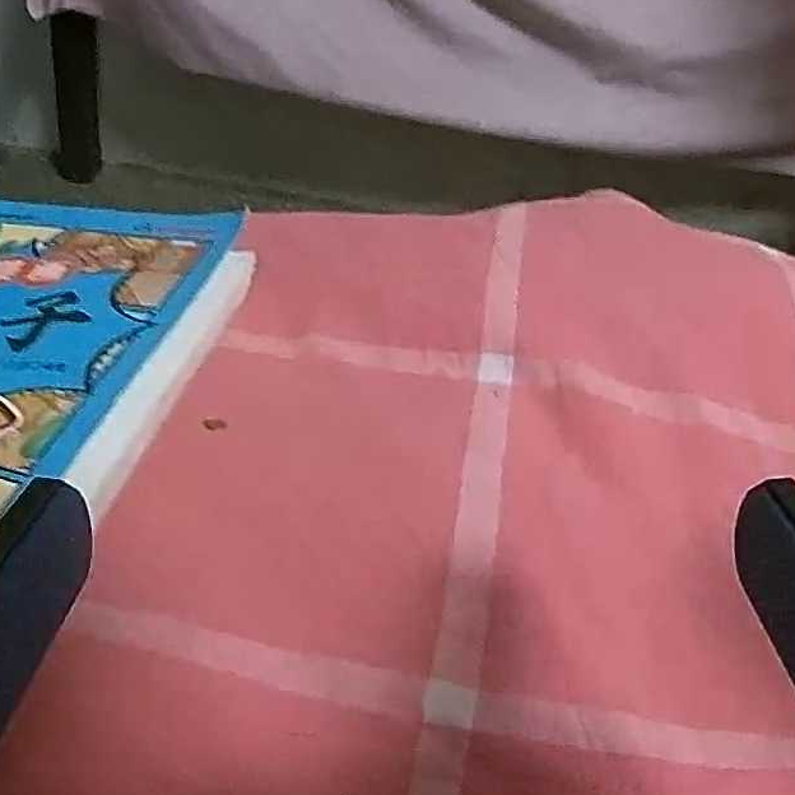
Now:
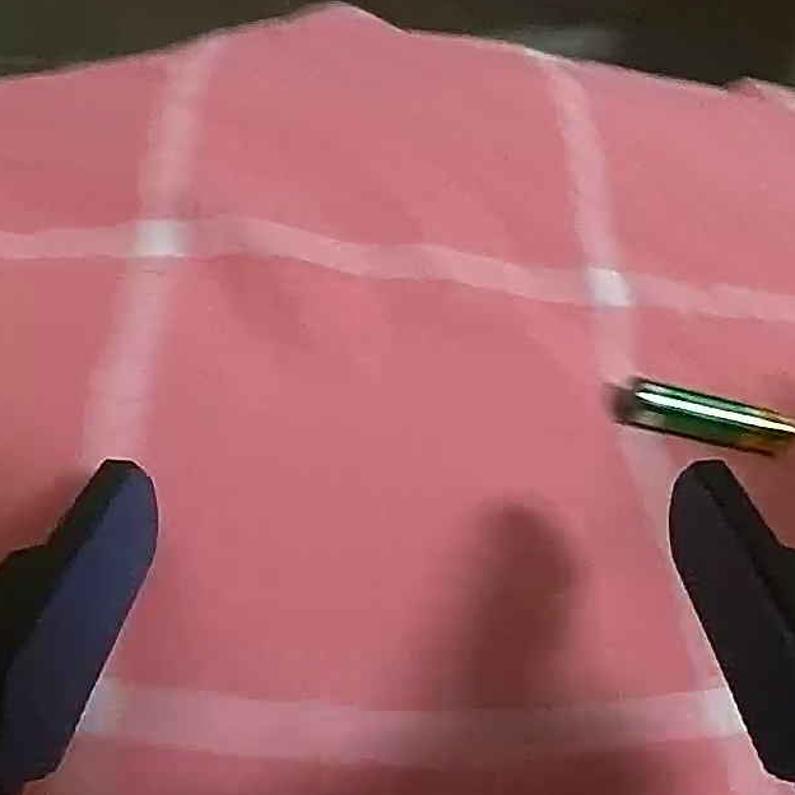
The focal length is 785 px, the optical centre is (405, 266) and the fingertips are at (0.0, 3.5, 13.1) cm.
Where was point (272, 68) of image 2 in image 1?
[572, 241]
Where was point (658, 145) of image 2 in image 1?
out of view
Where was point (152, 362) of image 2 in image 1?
[501, 465]
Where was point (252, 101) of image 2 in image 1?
[560, 267]
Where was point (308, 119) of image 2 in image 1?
[606, 286]
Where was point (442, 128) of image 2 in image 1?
[706, 304]
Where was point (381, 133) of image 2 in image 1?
[661, 304]
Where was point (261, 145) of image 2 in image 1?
[570, 304]
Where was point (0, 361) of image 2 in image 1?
[370, 447]
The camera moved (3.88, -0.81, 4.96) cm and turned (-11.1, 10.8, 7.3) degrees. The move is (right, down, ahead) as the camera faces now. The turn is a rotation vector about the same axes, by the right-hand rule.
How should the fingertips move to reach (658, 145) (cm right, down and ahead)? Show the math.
Same point in image 1: out of view, so can't triangulate
Depth ≈ 21.5 cm
Right of the camera ≈ 7.2 cm
Down from the camera ≈ -3.5 cm
From the fingertips = (right, down, depth) − fingertips = (7.2, -3.5, 21.5) − (0.0, 3.5, 13.1) = (7.2, -7.0, 8.4) cm
Between the fingers? no
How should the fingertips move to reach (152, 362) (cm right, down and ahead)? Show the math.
Same point in image 1: (501, 465)
Lens distortion: small
Without the rotation = (501, 465) rotated by (11.1, -10.8, -7.3) degrees = (366, 304)
Parallax in x = 366 − 152 = 214 px
Pixels from centre = 366 − 405 = -39 px
Depth = (focal length × move right − pixels from centre × move ahead) ÷ parallax = (785 × 3.88 − (-39) × 4.96) ÷ 214 = (3045.8 − (-193.44)) ÷ 214 = 3239.24 ÷ 214 = 15.1 cm
Right of the camera ≈ -5.1 cm
Down from the camera ≈ 1.9 cm
From the fingertips = (right, down, depth) − fingertips = (-5.1, 1.9, 15.1) − (0.0, 3.5, 13.1) = (-5.1, -1.6, 2.0) cm
Between the fingers? no
